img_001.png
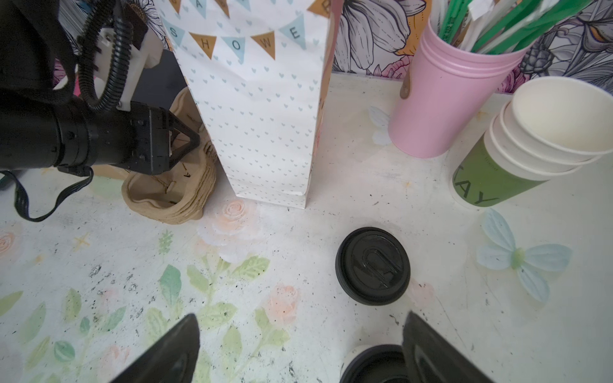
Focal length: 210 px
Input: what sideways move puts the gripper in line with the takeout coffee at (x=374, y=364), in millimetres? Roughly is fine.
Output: 56mm right
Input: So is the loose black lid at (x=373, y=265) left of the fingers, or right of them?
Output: Right
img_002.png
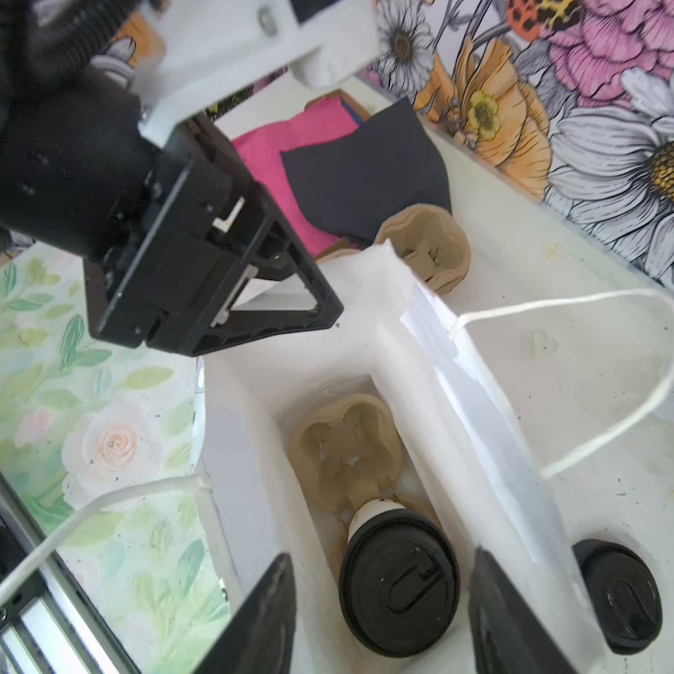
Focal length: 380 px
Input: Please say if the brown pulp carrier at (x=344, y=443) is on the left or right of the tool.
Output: Left
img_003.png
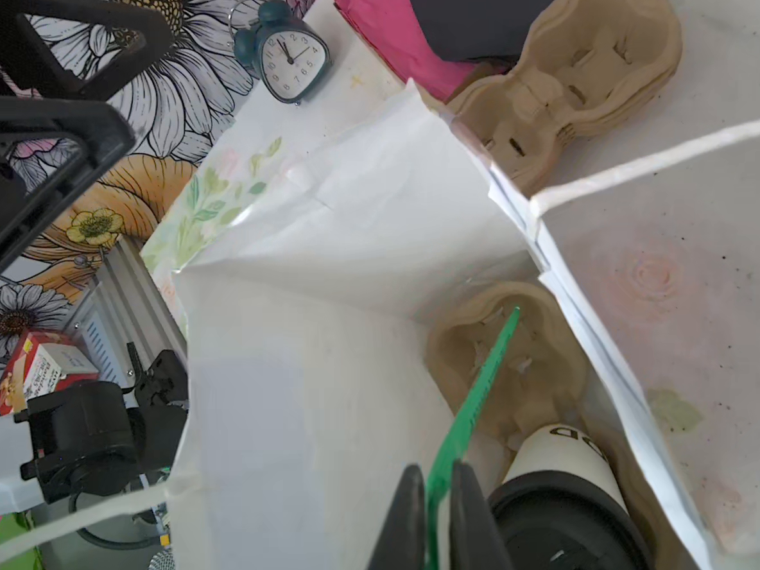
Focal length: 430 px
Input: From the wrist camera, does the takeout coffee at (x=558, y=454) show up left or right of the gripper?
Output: Right
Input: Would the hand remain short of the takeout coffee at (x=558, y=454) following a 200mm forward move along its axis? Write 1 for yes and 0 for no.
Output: 0
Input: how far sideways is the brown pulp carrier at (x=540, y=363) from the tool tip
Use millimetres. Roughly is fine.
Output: 85mm right
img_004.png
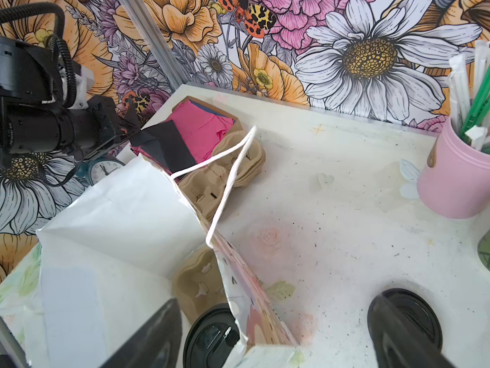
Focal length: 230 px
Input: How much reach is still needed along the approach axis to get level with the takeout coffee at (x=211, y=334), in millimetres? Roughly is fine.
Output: About 93mm
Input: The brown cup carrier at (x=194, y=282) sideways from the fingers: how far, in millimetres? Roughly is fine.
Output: 134mm left
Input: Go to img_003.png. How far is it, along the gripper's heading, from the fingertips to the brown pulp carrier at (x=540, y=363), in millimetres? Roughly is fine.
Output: About 197mm
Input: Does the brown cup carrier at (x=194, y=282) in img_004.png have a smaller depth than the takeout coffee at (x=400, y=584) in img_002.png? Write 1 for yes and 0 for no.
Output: 0
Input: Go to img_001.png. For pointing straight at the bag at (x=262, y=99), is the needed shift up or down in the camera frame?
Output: Up
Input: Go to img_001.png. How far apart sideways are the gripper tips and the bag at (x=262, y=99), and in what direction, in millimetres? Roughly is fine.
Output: 27mm left
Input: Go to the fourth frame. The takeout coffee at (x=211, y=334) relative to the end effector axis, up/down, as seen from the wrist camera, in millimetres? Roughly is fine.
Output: 167mm down
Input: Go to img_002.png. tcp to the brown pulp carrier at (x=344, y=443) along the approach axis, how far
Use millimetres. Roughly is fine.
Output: About 267mm
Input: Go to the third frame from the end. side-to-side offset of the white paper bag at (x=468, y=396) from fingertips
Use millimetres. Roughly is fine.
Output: 48mm right
